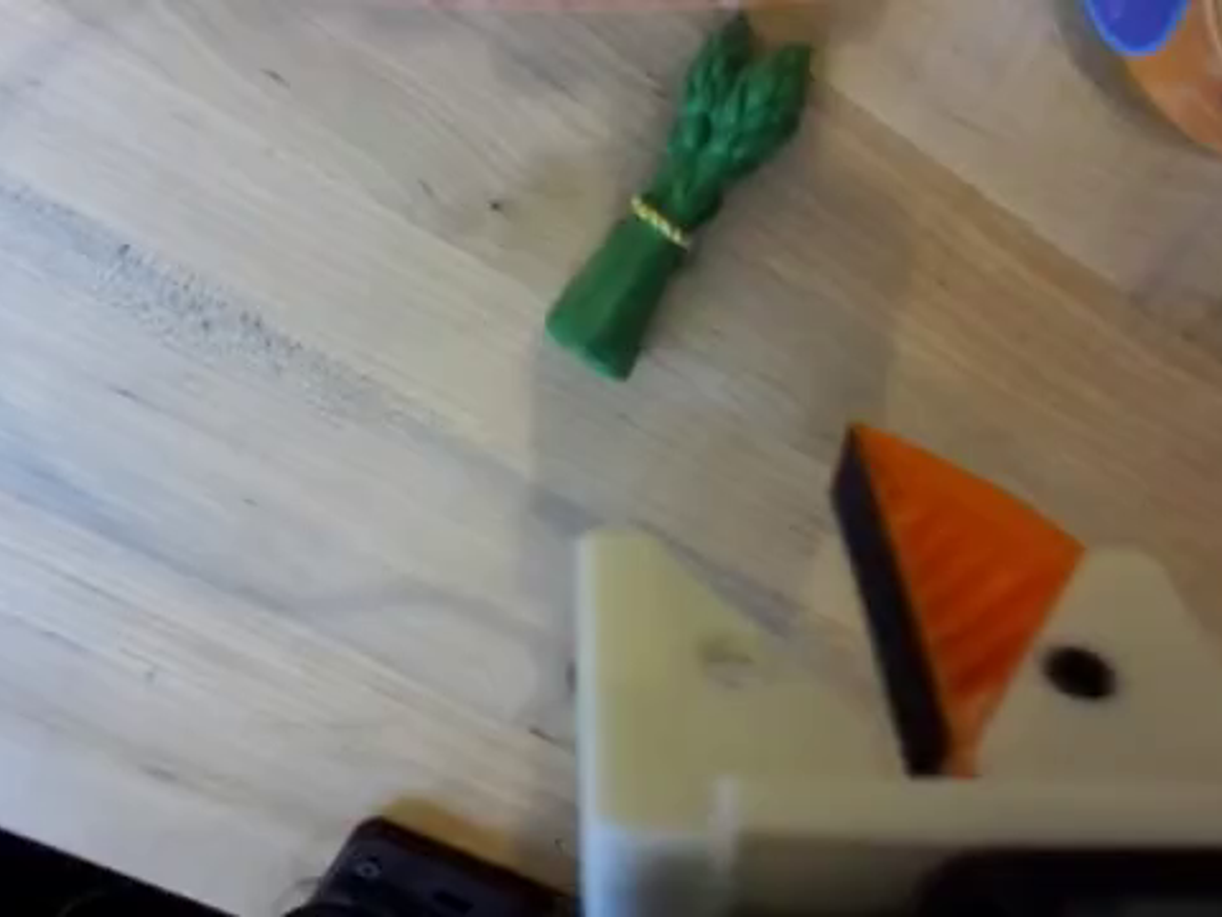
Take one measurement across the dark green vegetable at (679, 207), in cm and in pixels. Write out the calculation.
Actual size ≈ 10.0 cm
Edge pixels: (589, 366), (770, 50)
Size in pixels = √((770 - 589)² + (366 - 50)²) = 364 px
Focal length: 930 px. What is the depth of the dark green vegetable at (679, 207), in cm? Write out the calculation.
Distance = focal length · actual size / size in pixels = 930 · 10.0 / 364 = 25.5 cm
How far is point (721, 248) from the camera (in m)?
0.28
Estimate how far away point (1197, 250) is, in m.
0.28
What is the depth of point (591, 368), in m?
0.28
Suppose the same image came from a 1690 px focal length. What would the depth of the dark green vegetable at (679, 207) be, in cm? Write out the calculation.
Distance = focal length · actual size / size in pixels = 1690 · 10.0 / 364 = 46.4 cm
